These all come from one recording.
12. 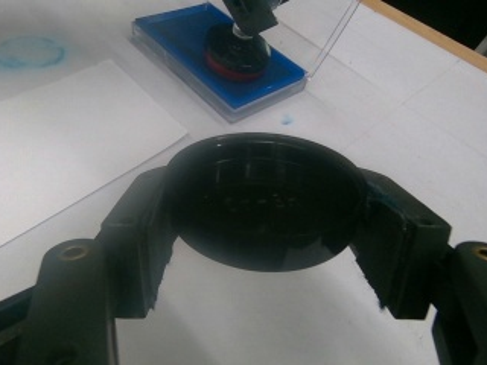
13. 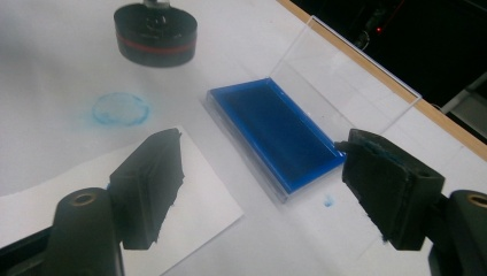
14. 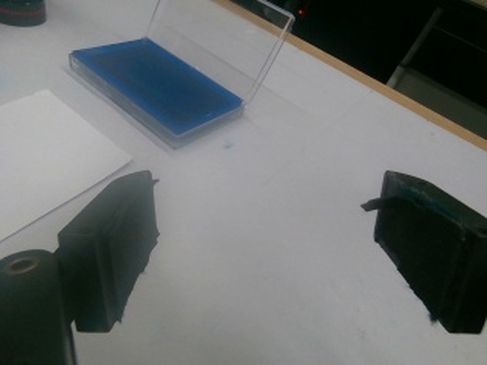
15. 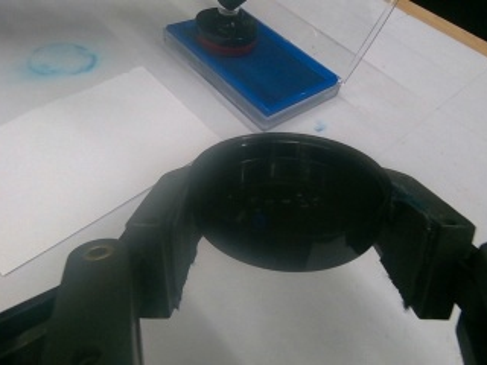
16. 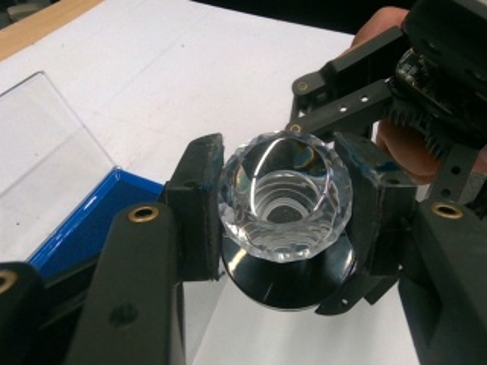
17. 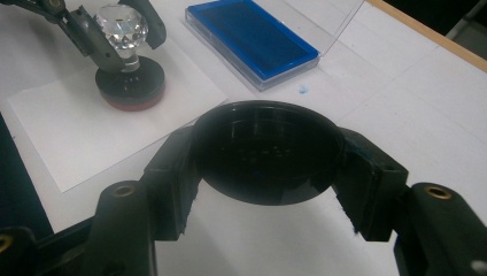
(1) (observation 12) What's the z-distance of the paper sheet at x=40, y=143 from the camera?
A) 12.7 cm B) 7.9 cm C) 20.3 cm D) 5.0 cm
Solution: C) 20.3 cm
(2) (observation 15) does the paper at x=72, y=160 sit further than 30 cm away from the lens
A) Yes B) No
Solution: B) No
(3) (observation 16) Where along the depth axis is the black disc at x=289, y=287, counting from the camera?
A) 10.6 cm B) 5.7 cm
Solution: A) 10.6 cm
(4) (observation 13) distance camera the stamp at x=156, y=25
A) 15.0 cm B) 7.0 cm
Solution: A) 15.0 cm
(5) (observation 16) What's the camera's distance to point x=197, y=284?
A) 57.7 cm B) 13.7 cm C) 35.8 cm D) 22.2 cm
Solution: D) 22.2 cm
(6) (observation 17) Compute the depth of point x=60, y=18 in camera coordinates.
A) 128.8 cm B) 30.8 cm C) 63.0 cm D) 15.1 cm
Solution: D) 15.1 cm
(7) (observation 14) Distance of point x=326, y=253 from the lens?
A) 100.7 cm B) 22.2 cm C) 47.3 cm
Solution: B) 22.2 cm
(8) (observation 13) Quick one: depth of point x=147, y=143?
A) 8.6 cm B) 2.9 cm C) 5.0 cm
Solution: A) 8.6 cm
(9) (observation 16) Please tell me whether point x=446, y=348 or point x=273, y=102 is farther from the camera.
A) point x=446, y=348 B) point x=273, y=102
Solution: B) point x=273, y=102
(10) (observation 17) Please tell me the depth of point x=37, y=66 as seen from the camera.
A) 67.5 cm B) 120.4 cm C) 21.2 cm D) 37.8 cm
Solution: C) 21.2 cm
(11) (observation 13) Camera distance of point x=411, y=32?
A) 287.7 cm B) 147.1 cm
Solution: B) 147.1 cm
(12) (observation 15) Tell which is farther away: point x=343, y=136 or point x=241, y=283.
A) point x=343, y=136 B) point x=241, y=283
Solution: A) point x=343, y=136
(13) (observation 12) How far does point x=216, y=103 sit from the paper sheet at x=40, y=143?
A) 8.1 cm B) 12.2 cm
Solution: B) 12.2 cm
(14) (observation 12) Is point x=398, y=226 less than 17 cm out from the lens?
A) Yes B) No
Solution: A) Yes
